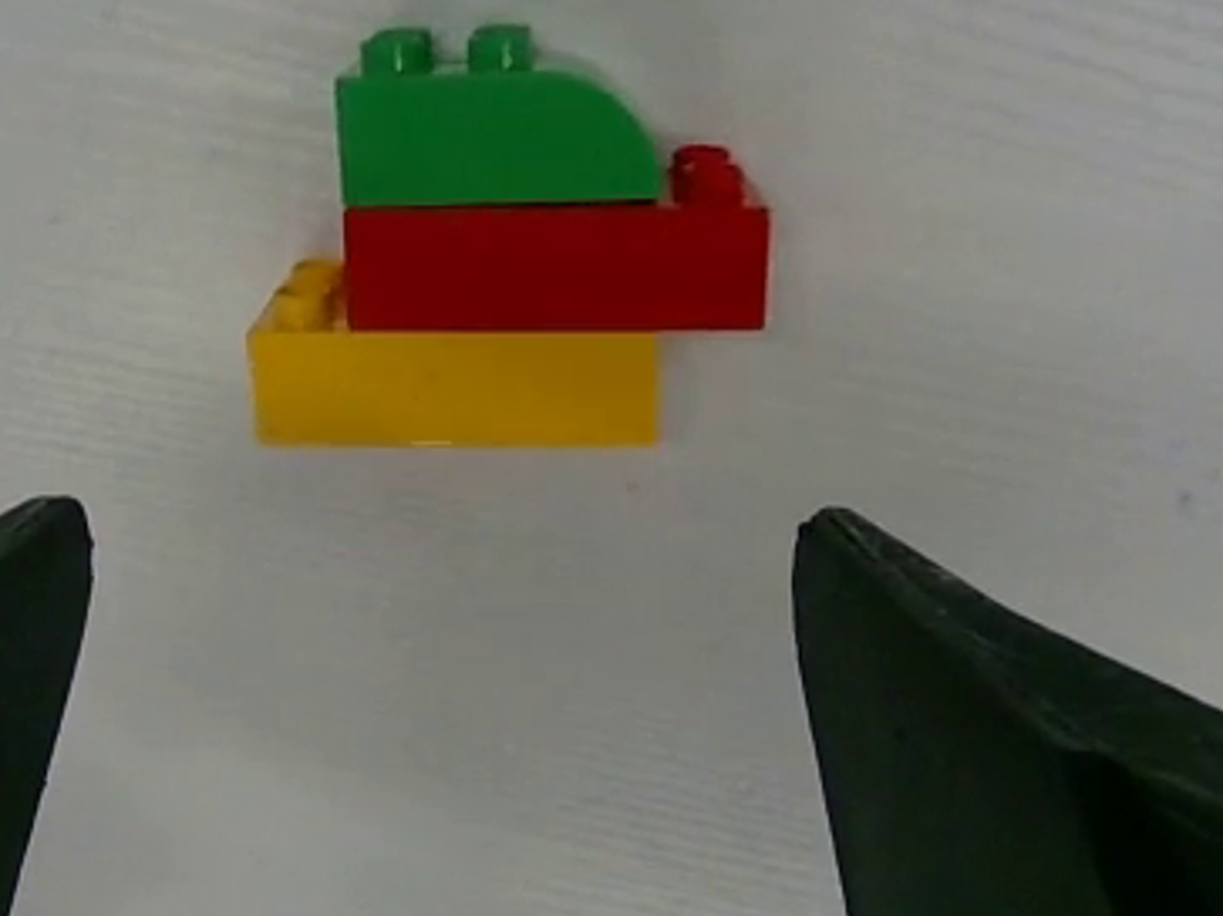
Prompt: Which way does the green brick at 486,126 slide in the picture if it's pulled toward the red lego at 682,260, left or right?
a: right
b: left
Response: a

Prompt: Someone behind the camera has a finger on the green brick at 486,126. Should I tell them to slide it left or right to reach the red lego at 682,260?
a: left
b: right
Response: b

